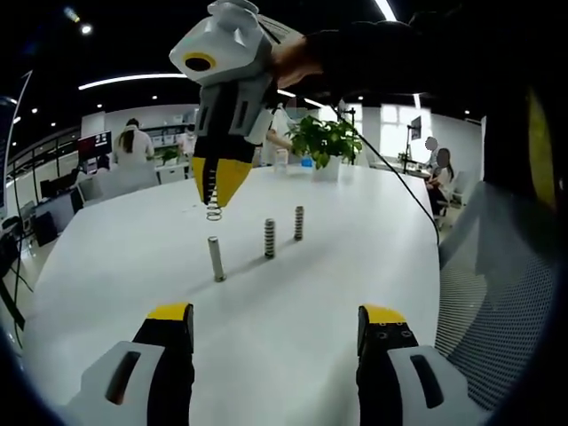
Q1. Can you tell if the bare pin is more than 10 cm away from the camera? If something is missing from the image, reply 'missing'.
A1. Yes.

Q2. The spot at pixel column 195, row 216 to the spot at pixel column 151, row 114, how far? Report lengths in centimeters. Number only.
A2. 580.2

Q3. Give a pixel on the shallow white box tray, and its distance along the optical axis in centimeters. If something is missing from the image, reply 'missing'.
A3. missing

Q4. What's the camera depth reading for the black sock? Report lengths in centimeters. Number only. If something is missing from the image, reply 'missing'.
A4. missing

